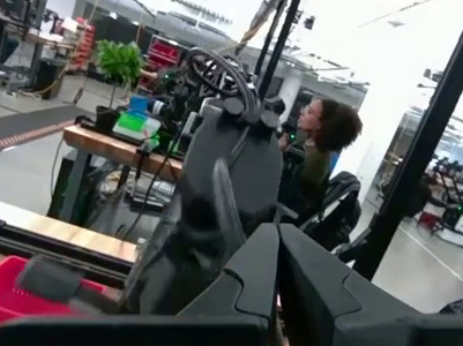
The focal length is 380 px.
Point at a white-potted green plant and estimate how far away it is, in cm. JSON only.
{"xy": [121, 62], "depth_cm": 183.1}
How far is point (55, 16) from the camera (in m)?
4.93
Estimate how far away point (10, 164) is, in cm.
318.1
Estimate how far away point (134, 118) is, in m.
1.99
